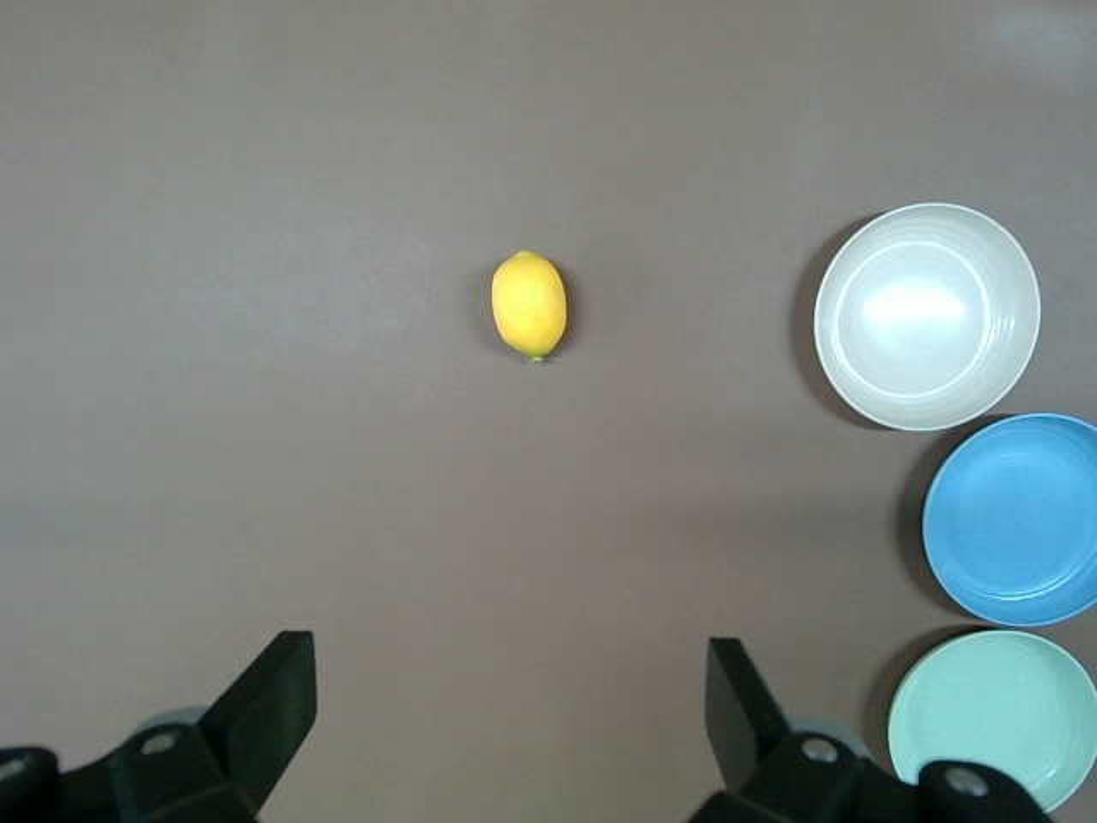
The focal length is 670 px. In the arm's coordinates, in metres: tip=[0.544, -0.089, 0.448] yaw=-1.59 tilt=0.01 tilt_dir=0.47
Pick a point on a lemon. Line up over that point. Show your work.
Lemon: pixel (527, 287)
Going straight down, the gripper lands at: (546, 448)
Gap right in the picture: about -0.012 m
Gap up in the picture: about 0.140 m
Picture right, in the arm's axes = (cos(yaw), sin(yaw)) = (cos(-1.59), sin(-1.59)) = (-0.019, -1.000)
Picture up, in the arm's axes = (-sin(yaw), cos(yaw)) = (1.000, -0.019)
Move = gap right * picture right + gap up * picture up = -0.012 * (-0.019, -1.000) + 0.140 * (1.000, -0.019) = (0.140, 0.009) m
Target = tip + move = (0.544, -0.089) + (0.140, 0.009) = (0.684, -0.080) m
Length of the move = sqrt(0.140^2 + 0.009^2) = 0.140 m
Lined up before moving (within 0.02 m)? 0.140 >= 0.02, so no
